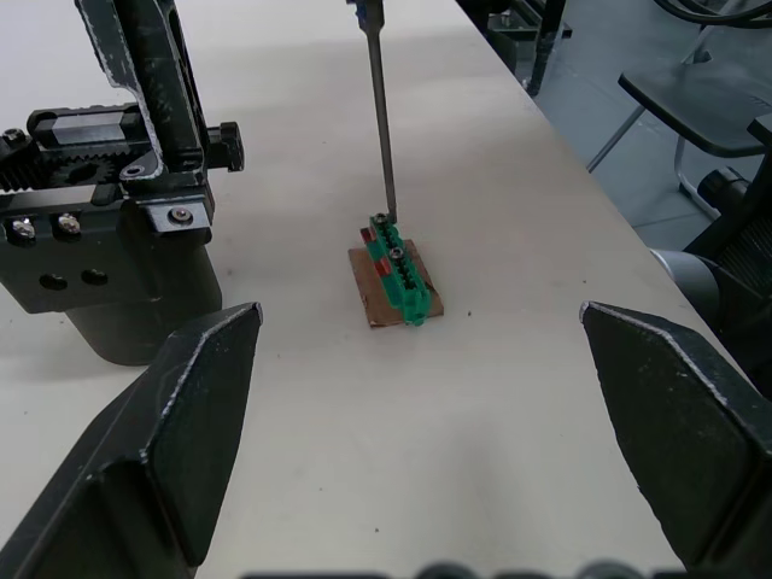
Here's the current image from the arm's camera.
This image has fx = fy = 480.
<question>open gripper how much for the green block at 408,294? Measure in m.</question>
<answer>About 0.013 metres</answer>
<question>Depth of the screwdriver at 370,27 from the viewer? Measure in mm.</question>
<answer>About 122 millimetres</answer>
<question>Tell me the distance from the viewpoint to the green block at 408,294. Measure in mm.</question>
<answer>About 161 millimetres</answer>
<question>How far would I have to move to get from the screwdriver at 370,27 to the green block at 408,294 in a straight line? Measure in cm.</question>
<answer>About 8.1 centimetres</answer>
